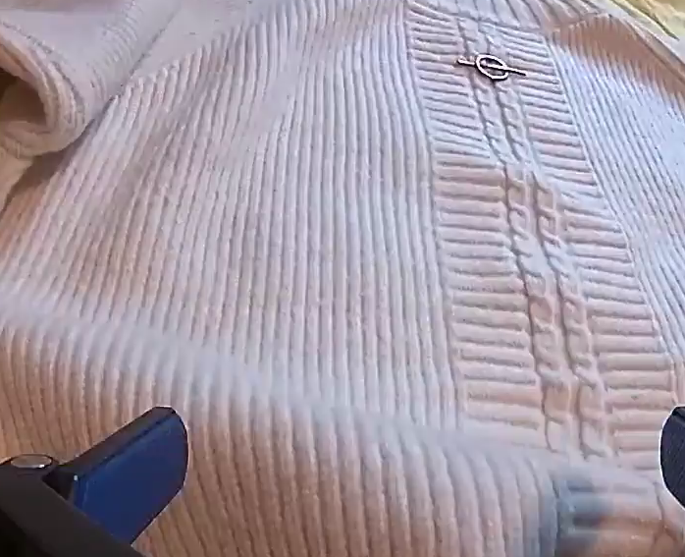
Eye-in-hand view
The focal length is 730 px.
Input: At what distance from the camera does the surface at 131,156 appear (centimeters)? A rough figure will do.
Output: about 28 cm
Input: Distance to the white ribbed knit sweater near 338,214 exceeds distance to the surface at 38,556 by how much (centimeters)? A rough figure will do.
Output: about 20 cm
Input: Work out whether the small metal clasp near 487,67 or the surface at 545,260 is the more distant one.
Output: the small metal clasp near 487,67
Input: Where along the depth axis is the surface at 14,273, counting from the camera (centimeters)? A rough figure will do.
Output: about 23 cm
Input: Tell me the distance from the camera to the surface at 256,150. Report lengths in centimeters. A rough figure will do.
Output: about 29 cm
Input: how far the white ribbed knit sweater near 338,214 from the small metal clasp near 487,67
Report lengths in centimeters. A rough figure will do.
Output: about 15 cm
Input: Say how far the surface at 161,165 is from the surface at 38,556. Report lengths in centimeters. A rough figure will do.
Output: about 21 cm
